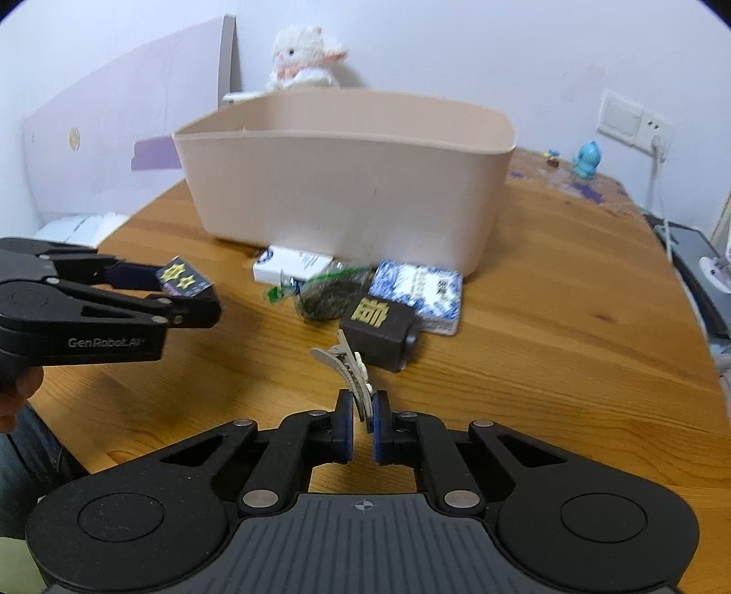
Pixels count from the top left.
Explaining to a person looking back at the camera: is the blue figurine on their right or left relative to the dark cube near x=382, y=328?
left
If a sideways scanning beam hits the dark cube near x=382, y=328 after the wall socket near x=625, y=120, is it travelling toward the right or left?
left
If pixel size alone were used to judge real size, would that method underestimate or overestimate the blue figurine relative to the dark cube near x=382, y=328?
underestimate
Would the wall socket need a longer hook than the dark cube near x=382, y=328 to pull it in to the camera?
yes
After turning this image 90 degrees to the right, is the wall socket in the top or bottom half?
bottom
